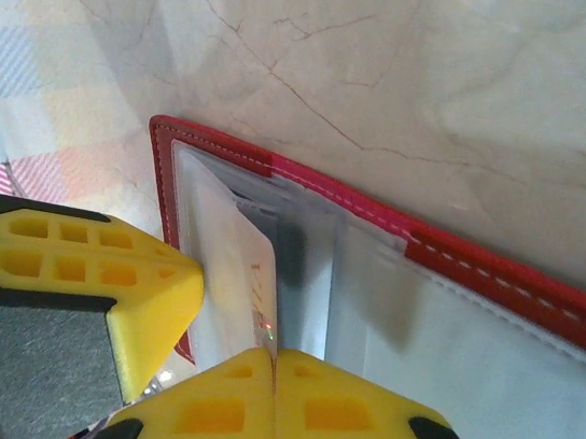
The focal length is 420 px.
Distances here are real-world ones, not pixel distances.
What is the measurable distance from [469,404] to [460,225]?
0.104 ft

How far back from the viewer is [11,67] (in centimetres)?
32.1

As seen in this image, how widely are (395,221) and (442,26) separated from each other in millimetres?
33

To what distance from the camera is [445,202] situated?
0.243 ft

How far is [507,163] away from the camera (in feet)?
0.21

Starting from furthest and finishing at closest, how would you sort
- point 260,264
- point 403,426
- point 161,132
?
point 161,132 → point 260,264 → point 403,426

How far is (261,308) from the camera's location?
0.10 meters

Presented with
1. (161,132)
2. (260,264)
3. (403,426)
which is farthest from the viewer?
(161,132)

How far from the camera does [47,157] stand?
0.32 m

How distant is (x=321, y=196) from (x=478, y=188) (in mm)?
33

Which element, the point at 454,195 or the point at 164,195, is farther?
the point at 164,195

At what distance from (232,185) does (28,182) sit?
428 millimetres

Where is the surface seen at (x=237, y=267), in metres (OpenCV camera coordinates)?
(-0.014, 0.012, 0.109)

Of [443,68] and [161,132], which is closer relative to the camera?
[443,68]

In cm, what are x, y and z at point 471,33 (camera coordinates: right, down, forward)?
(2.6, -2.7, 6.2)

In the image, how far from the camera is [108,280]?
11.6 centimetres

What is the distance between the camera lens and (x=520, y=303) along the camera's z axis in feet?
0.21

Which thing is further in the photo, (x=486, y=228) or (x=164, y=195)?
(x=164, y=195)

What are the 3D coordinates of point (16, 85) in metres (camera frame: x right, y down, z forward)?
(-0.223, -0.109, 0.325)

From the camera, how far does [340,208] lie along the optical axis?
88 mm

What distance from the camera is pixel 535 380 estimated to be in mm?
65

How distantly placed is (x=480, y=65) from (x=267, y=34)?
49 millimetres
